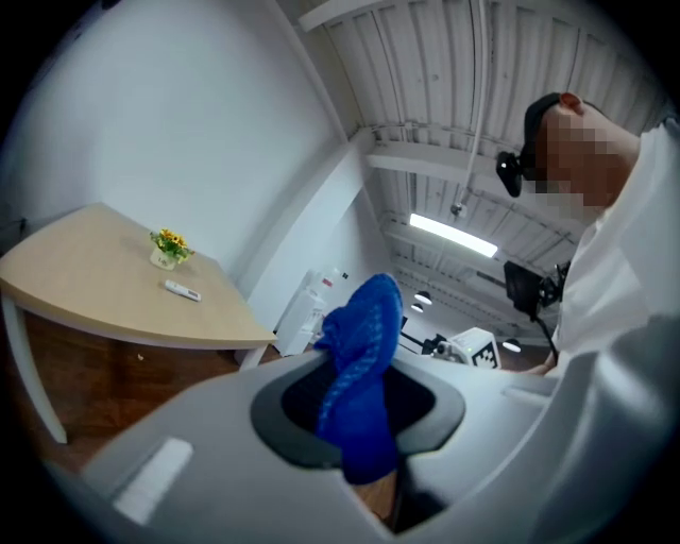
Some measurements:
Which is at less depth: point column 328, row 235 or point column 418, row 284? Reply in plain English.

It looks like point column 328, row 235 is nearer.

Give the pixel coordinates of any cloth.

column 362, row 381

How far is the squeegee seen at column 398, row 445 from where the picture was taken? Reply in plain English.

I'd need a view that shows the squeegee, and this one doesn't.

